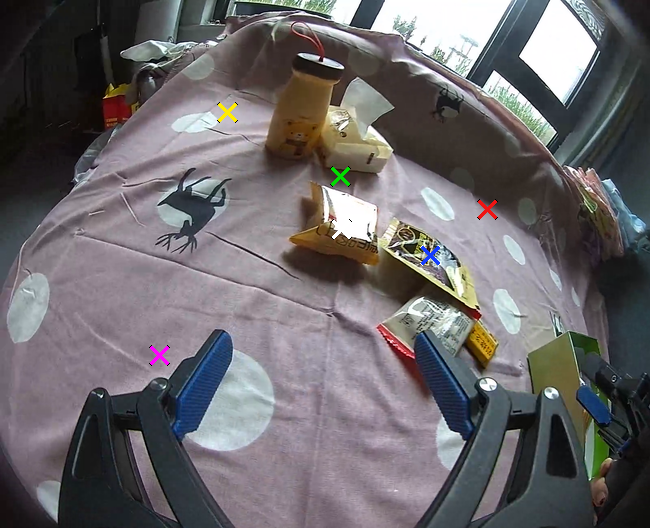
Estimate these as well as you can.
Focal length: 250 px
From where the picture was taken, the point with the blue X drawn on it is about ten inches away.
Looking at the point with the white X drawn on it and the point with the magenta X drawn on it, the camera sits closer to the point with the magenta X drawn on it.
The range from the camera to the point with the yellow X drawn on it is thirteen inches.
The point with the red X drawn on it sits seventeen inches from the camera.
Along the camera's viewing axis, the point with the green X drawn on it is twelve inches out.
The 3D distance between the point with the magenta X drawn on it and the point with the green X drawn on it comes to eleven inches.
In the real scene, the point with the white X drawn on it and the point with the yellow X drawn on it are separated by twelve inches, point to point.
